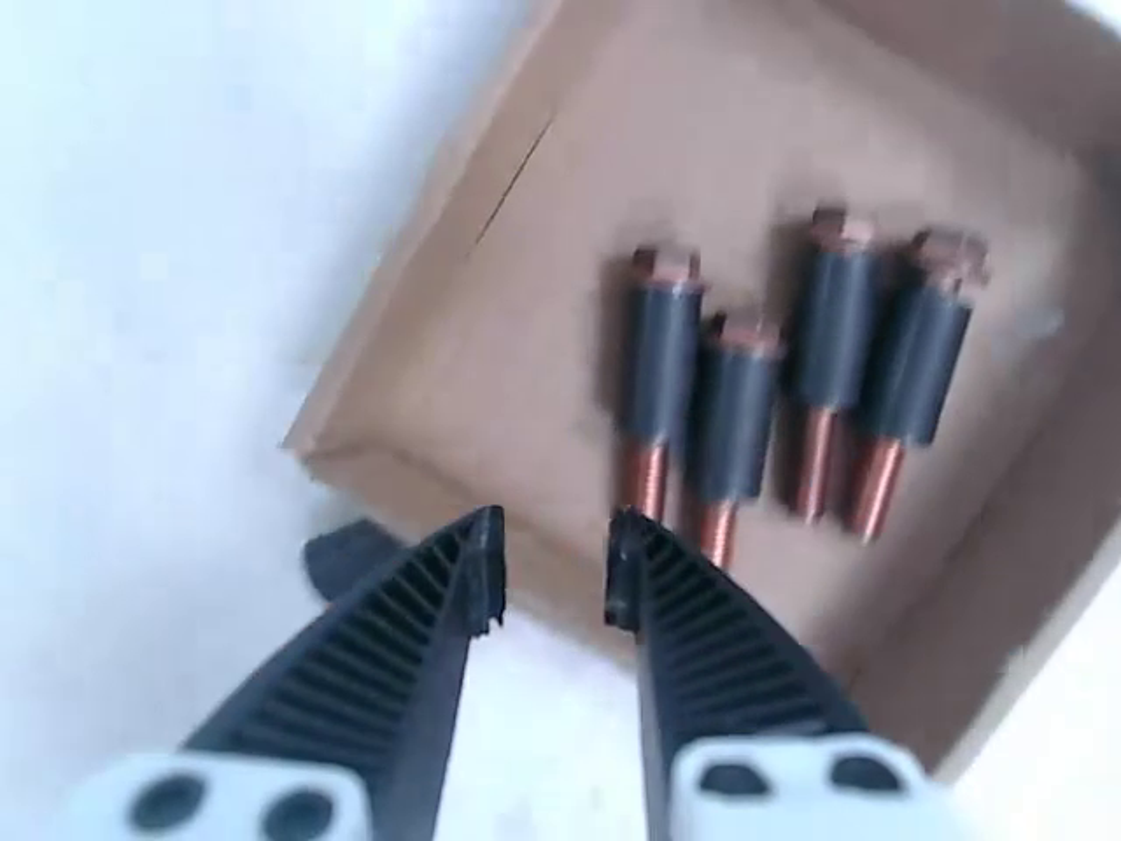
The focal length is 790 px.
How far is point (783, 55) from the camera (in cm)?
19.2
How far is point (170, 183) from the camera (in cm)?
20.9
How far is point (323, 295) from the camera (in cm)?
21.1
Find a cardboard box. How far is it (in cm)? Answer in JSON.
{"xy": [697, 121], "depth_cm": 19.5}
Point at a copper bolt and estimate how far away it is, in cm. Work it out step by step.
Location: (878, 473)
Opposite edges: (859, 537), (888, 438)
Size in pixels = sqrt((888 - 859)**2 + (537 - 438)**2) = 103 px
True size ~ 2.6 cm
Depth = focal length * true size / size in pixels = 790 * 2.6 / 103 = 19.9 cm
